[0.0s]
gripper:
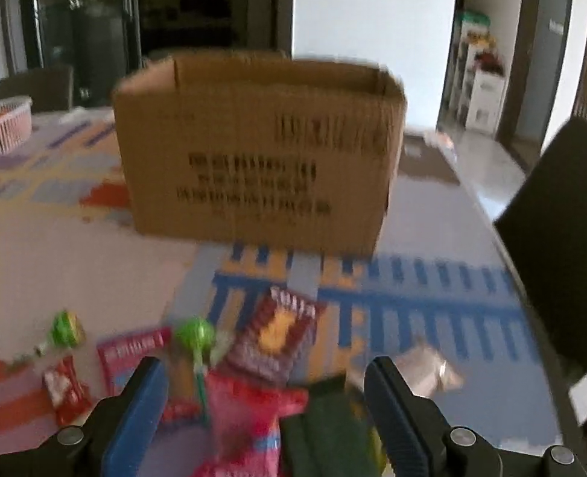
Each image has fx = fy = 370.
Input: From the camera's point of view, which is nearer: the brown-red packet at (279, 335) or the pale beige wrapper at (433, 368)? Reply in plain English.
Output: The pale beige wrapper is closest.
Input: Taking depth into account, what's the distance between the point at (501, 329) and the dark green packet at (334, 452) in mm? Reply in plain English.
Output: approx 182 mm
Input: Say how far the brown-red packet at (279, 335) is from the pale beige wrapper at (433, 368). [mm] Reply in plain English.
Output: About 103 mm apart.
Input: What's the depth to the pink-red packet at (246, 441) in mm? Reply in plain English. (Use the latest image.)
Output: About 166 mm.
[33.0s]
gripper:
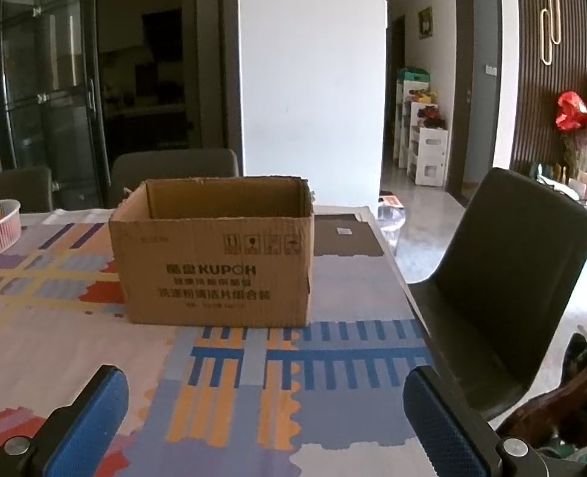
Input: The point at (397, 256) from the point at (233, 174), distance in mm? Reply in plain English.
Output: roughly 1525 mm
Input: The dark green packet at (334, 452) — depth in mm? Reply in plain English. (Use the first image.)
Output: Depth: 178 mm.
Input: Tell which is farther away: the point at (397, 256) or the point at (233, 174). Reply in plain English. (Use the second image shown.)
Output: Farther: the point at (397, 256)
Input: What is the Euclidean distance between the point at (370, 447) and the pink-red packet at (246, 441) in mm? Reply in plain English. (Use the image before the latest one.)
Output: approx 72 mm
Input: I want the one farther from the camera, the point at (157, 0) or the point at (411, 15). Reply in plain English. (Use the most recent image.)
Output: I think the point at (411, 15).
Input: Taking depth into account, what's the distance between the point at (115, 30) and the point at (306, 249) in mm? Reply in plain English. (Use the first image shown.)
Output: approx 1679 mm
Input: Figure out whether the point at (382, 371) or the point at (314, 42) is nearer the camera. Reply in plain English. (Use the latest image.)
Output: The point at (382, 371) is the nearer one.
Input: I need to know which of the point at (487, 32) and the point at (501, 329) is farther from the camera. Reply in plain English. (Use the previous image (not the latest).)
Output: I'd go with the point at (487, 32).
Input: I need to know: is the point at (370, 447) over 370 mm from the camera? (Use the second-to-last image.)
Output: No.
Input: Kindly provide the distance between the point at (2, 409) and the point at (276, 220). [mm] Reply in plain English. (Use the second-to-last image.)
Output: My estimate is 263 mm.
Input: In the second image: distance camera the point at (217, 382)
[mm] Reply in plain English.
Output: Roughly 361 mm.
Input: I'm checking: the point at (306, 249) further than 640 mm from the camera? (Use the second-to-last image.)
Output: No.
